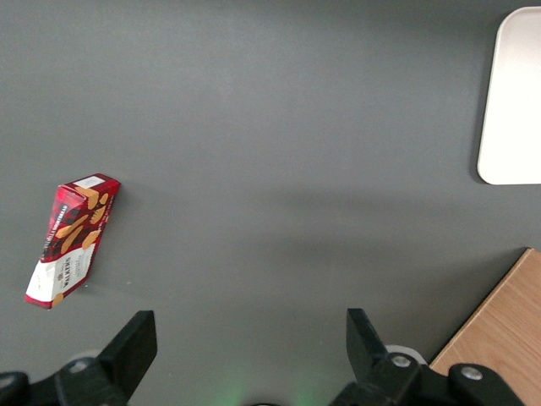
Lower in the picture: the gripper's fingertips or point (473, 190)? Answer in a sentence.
In the picture, the gripper's fingertips appear lower than point (473, 190).

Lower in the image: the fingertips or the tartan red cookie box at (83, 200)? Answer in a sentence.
The fingertips are lower in the image.

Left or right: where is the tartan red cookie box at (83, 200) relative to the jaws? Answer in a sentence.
The lateral correction needed for the tartan red cookie box at (83, 200) is to the left.

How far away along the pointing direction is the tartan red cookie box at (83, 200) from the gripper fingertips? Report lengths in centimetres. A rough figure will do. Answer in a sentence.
The remaining forward travel before the fingers are even with the tartan red cookie box at (83, 200) is 31 cm.

